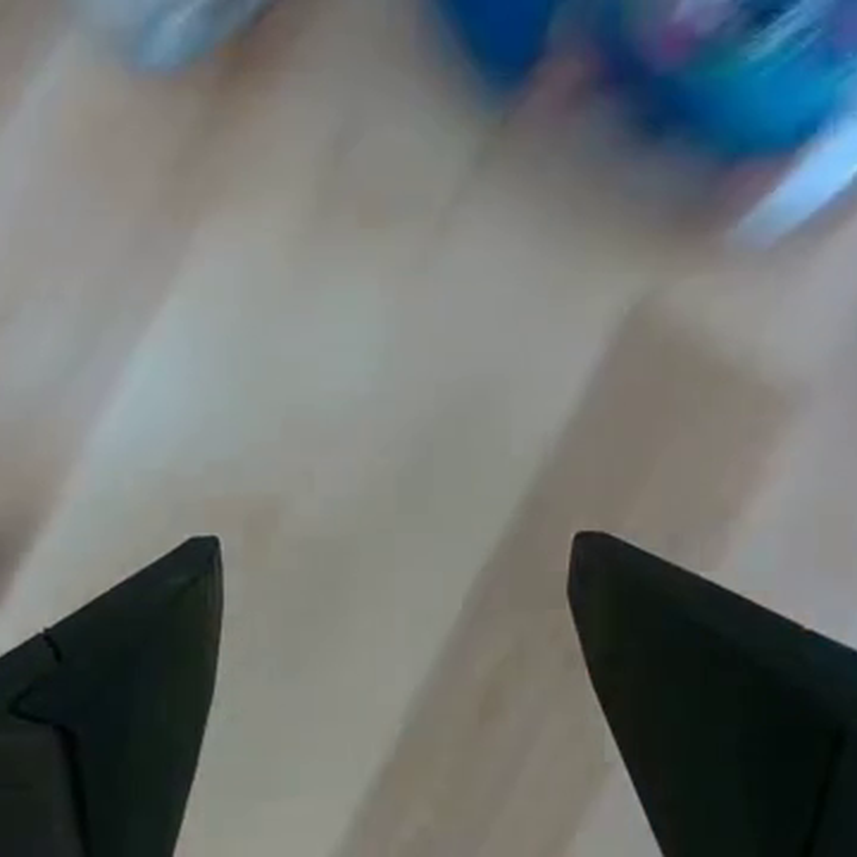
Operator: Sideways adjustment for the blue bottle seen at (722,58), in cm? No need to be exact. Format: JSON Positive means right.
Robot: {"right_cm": 7}
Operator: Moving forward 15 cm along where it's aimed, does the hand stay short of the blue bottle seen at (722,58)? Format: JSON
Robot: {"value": false}
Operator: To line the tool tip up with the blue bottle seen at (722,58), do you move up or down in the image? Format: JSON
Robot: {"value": "up"}
